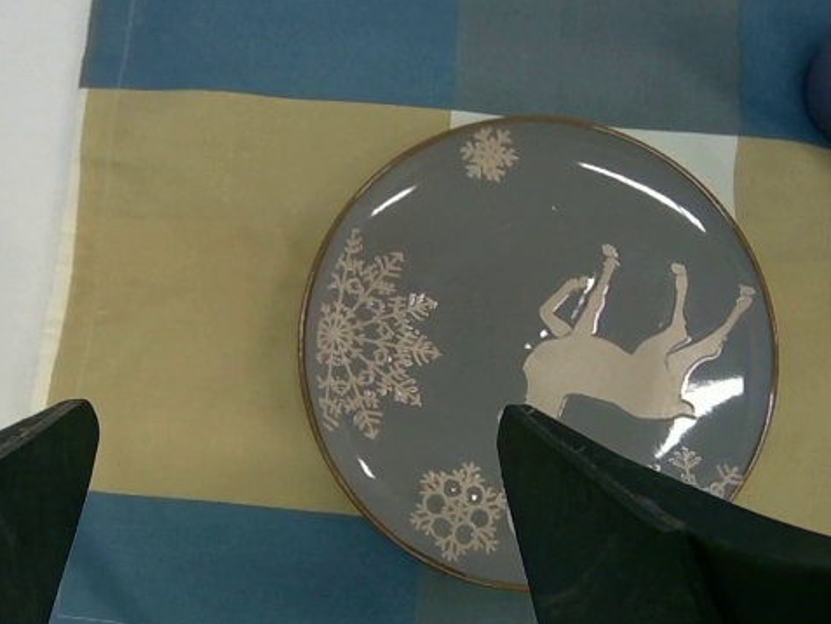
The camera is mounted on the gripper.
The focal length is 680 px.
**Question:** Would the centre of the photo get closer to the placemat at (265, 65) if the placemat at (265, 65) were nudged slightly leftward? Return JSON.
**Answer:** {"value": "no"}

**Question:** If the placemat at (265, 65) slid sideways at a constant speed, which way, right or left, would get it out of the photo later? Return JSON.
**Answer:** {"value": "right"}

